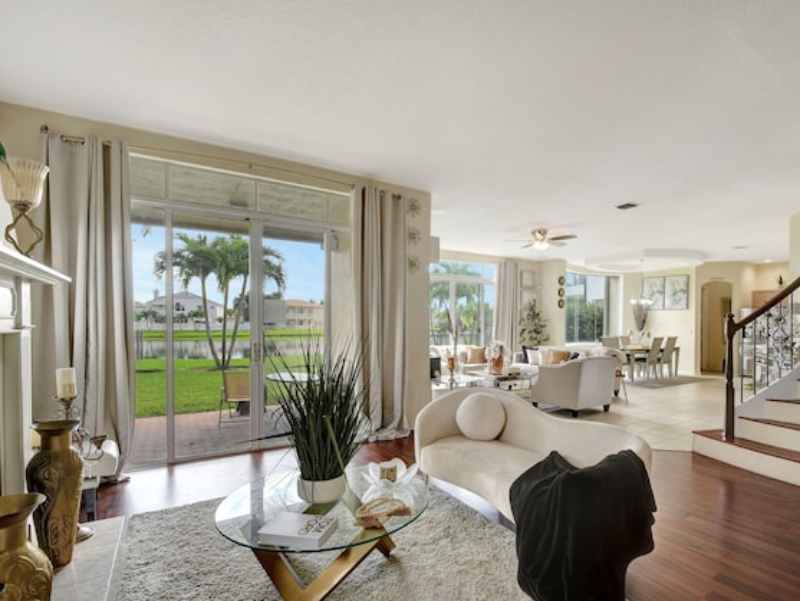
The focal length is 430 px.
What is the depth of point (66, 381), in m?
2.30
